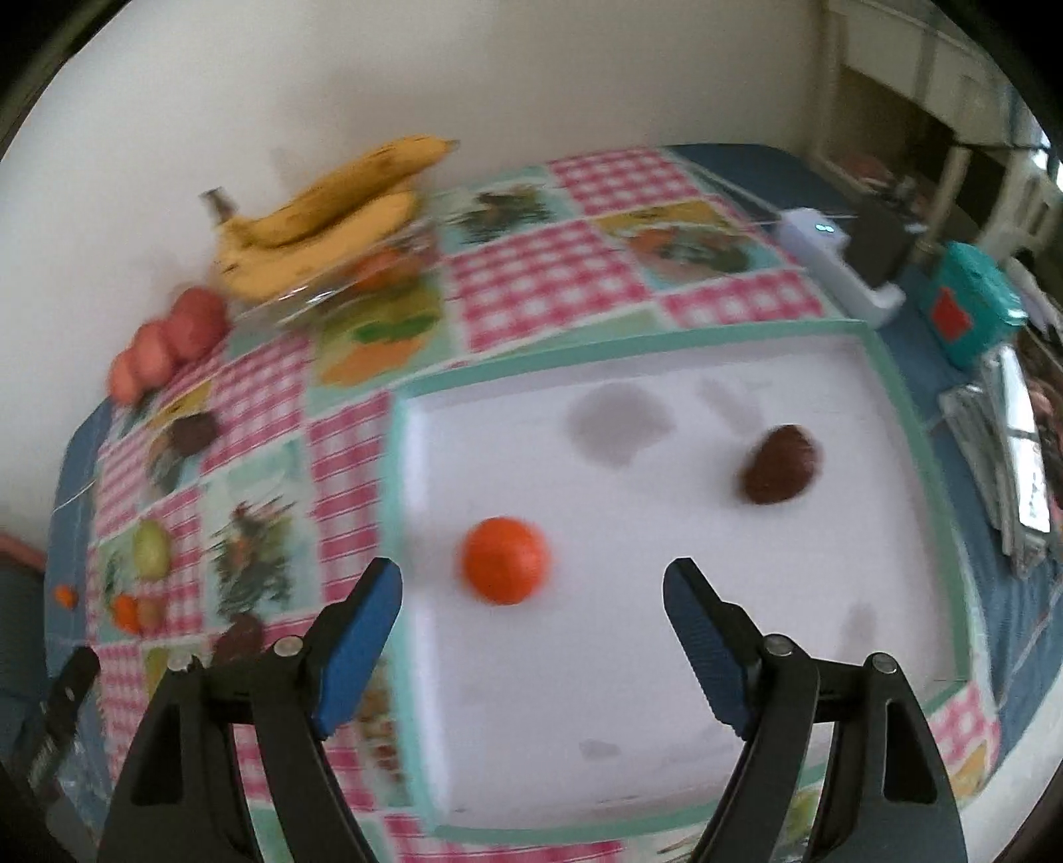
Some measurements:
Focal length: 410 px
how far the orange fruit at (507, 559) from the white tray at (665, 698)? Around 9.9 centimetres.
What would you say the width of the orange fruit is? Approximately 4.1 centimetres.
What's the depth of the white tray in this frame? It's 15.7 centimetres away.
